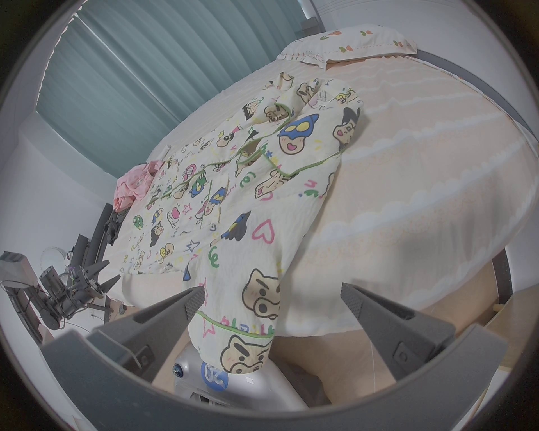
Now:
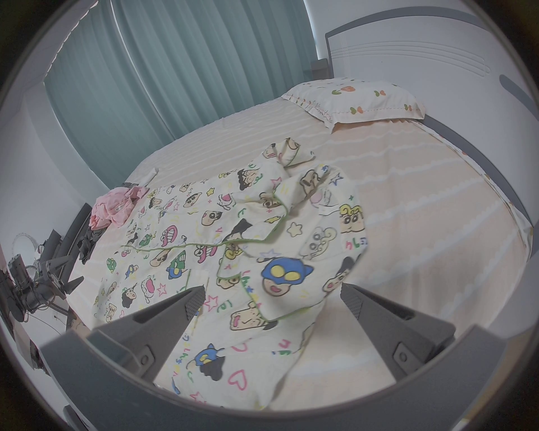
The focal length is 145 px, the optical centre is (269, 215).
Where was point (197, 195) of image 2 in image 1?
[209, 141]
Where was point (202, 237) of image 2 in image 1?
[219, 156]
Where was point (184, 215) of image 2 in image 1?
[200, 154]
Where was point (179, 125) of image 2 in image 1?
[182, 108]
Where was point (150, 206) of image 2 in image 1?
[168, 168]
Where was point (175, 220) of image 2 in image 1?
[192, 159]
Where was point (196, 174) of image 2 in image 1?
[207, 131]
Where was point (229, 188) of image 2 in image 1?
[237, 123]
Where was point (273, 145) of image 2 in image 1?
[271, 80]
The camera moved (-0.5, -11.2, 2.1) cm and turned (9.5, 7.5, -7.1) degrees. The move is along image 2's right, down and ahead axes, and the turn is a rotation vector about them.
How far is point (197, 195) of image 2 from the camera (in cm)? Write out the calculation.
Match in image 1: (209, 141)
Lens distortion: too large to triangulate
Estimated depth ~ 33.2 cm
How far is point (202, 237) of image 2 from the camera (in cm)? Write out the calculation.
Match in image 1: (219, 156)
Lens distortion: small
Corrected for the turn = (219, 156) rotated by (-9.5, -7.5, 7.1) degrees = (207, 173)
Disparity in y = 173 - 237 = -64 px
Pixels from centre = 173 - 215 = -42 px
Depth = (focal length * move down - pixels from centre * move ahead) / disparity = (145 * (-11.2) - (-42) * 2.1) / (-64) = (-1624 - (-88.2)) / (-64) = -1535.8 / (-64) = 24.0 cm
